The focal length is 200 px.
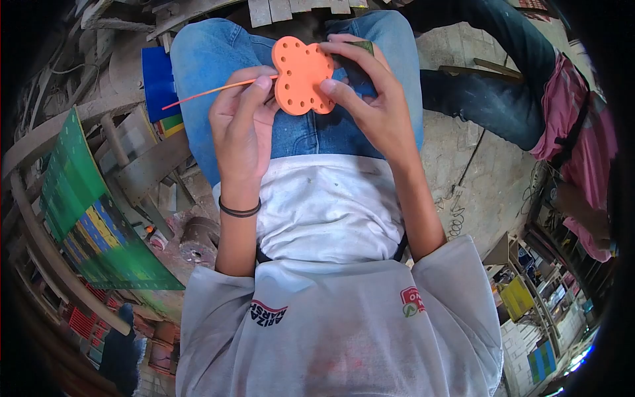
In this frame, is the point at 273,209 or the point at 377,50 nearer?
the point at 377,50

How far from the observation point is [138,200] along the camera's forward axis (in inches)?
13.28

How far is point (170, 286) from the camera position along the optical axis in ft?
1.00

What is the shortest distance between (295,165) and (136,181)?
38.9 cm

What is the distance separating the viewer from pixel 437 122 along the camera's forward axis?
2.630 ft

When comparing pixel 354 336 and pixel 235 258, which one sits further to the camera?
pixel 235 258

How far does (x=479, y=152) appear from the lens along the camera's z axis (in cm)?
88.7

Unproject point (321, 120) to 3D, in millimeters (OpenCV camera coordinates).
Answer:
(11, -110, 252)

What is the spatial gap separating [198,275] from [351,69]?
34.0cm

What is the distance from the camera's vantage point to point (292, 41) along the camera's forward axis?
0.14 m

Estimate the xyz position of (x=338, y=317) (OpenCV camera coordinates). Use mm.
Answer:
(25, 114, 182)

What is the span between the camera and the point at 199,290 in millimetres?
249

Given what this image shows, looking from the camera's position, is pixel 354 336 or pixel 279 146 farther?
pixel 279 146

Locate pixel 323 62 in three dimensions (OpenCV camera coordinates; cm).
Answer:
(1.0, -14.0, 16.7)

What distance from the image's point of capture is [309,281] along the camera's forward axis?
0.25 m

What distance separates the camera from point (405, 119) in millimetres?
169

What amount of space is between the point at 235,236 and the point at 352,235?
6.22 inches

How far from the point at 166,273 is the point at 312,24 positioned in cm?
90.3

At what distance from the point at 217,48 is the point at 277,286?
0.35m

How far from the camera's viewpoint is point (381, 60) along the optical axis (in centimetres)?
16.0

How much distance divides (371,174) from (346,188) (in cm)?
4.5
